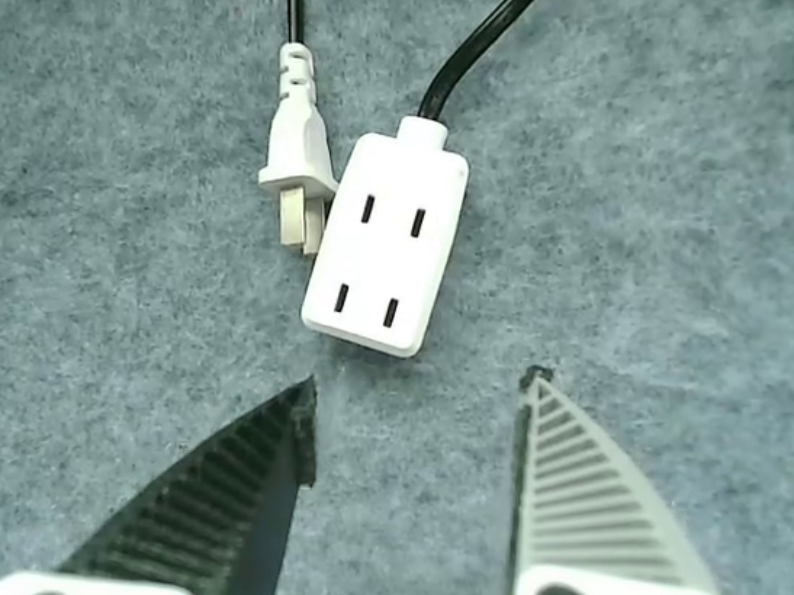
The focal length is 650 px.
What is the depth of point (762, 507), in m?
0.16
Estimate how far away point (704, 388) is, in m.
0.16
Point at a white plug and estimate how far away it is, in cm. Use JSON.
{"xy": [385, 250], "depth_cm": 15.1}
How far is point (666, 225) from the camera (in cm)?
15.7
